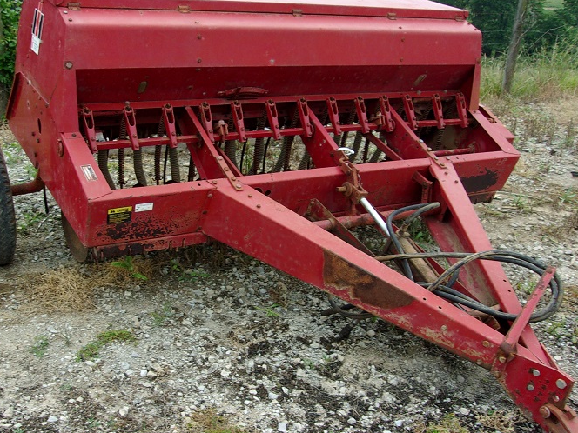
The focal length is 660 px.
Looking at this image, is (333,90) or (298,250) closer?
(298,250)

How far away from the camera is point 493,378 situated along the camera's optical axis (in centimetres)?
306

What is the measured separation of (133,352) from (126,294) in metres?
0.56

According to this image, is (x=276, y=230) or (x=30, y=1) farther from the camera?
(x=30, y=1)

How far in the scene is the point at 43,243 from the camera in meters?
4.11

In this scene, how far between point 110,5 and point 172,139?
729mm

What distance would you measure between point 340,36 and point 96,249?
72.9 inches

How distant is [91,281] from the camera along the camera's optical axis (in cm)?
365

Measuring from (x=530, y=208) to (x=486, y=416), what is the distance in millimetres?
2728

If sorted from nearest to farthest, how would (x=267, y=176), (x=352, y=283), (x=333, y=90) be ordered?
(x=352, y=283)
(x=267, y=176)
(x=333, y=90)

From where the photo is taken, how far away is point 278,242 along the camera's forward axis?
2.94m

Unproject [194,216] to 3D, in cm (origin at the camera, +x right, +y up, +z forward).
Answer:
(-46, 0, 320)

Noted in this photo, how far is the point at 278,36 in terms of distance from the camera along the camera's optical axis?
143 inches

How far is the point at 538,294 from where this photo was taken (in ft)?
9.09

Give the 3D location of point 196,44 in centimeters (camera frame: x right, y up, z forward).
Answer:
(-48, 89, 342)

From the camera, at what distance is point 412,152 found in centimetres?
395

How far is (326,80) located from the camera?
13.0 ft

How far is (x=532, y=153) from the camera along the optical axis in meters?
6.48

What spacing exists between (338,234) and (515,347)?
1139mm

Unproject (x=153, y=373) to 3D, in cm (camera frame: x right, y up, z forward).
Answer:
(-61, -71, 297)

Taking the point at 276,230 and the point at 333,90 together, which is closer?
the point at 276,230

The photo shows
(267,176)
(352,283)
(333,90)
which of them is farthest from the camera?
(333,90)

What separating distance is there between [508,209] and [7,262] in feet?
11.9
